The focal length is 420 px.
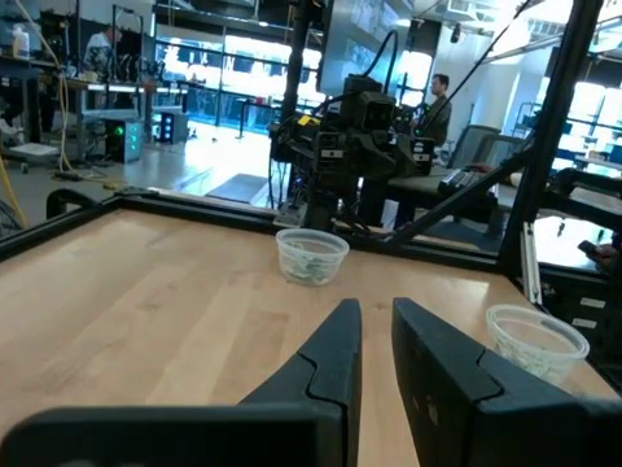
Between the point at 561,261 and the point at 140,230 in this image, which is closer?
the point at 140,230

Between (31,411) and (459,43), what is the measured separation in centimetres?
547.9

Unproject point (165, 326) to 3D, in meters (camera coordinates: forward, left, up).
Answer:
(0.442, 0.151, -0.096)

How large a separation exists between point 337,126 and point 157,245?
0.329 metres

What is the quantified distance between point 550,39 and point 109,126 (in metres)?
4.710

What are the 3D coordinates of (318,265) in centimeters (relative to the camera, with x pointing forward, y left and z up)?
(57.8, -1.0, -4.4)

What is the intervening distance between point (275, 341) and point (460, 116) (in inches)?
190.60

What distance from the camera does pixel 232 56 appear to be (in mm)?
4771

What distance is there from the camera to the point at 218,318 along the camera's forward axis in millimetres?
471

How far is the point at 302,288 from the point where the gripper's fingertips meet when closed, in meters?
0.474

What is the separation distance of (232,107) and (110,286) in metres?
4.714

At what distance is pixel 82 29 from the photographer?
13.742ft

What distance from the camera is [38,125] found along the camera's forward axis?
4257 millimetres

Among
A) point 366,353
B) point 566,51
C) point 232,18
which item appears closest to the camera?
point 366,353

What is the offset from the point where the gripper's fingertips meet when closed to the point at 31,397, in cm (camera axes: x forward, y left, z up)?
(21.4, 22.6, -10.3)

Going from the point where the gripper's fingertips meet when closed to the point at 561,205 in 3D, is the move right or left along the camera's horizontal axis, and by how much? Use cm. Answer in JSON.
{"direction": "right", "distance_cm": 47.4}

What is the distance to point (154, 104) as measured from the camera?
482.3cm

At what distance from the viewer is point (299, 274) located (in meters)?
0.587

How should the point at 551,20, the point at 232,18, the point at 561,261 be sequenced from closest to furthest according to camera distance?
1. the point at 561,261
2. the point at 551,20
3. the point at 232,18

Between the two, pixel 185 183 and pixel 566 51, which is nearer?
pixel 566 51

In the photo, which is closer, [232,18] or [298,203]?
[298,203]

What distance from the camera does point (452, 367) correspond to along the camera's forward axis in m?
0.067

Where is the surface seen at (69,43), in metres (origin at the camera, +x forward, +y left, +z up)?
(4.118, 2.304, 1.813)

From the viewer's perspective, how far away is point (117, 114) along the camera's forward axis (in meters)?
4.476

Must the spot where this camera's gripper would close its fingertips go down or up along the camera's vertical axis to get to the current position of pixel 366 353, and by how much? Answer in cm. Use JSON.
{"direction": "down", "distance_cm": 10.9}

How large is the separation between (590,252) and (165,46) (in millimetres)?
5061

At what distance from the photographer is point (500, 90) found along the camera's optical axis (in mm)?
4562
